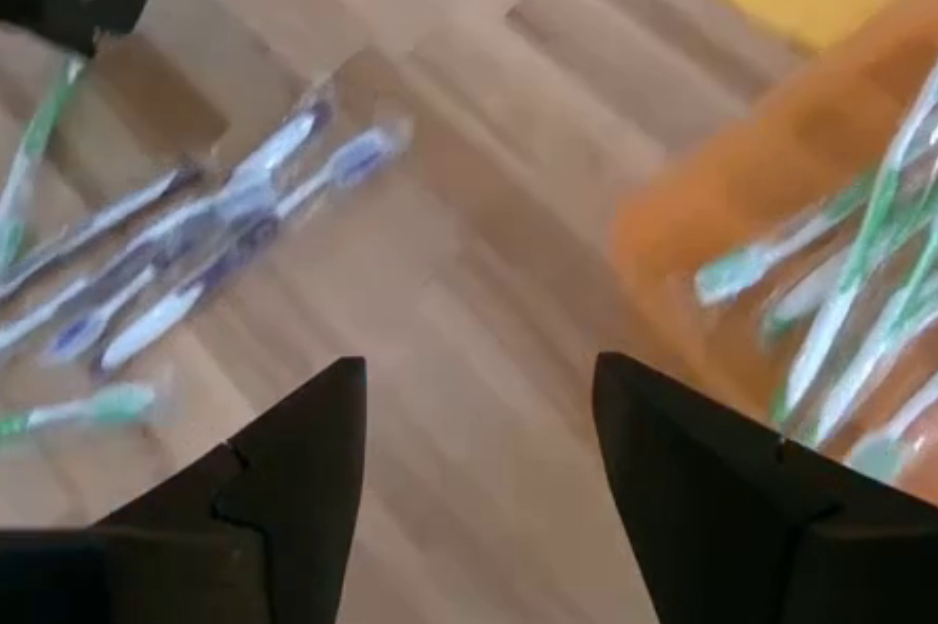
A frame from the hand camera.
The horizontal offset in the image from the tool tip to the green-and-white toothbrush at pixel (x=884, y=452) is 6.7 inches right.
Going by the hand-eye camera, the hand must shift toward the green-and-white toothbrush at pixel (x=884, y=452) down.
